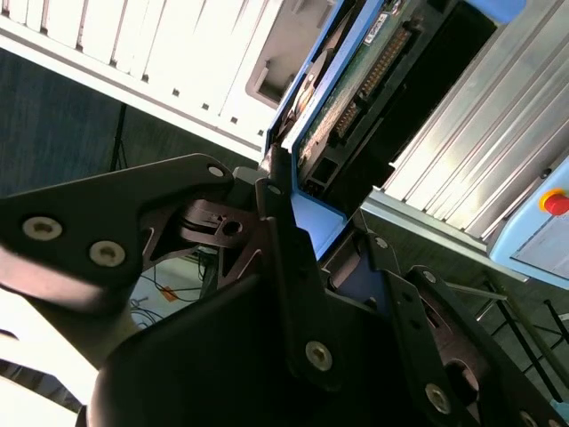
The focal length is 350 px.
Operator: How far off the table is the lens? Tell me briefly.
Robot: It's 18.0 inches up.
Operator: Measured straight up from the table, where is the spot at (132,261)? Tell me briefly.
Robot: Its height is 15.8 inches.
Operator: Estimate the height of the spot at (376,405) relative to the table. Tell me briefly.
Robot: It's 16.4 inches up.
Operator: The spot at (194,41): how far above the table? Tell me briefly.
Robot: Its height is 0.0 inches.
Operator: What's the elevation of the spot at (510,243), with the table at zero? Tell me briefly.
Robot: Its height is 1.7 inches.
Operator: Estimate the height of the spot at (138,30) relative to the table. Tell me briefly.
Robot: It's 0.0 inches up.
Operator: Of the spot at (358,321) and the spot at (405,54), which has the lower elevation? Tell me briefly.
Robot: The spot at (405,54) is lower.
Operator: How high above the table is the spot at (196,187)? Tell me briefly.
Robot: Its height is 14.5 inches.
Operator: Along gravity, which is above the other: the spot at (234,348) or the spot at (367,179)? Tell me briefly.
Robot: The spot at (234,348) is higher.
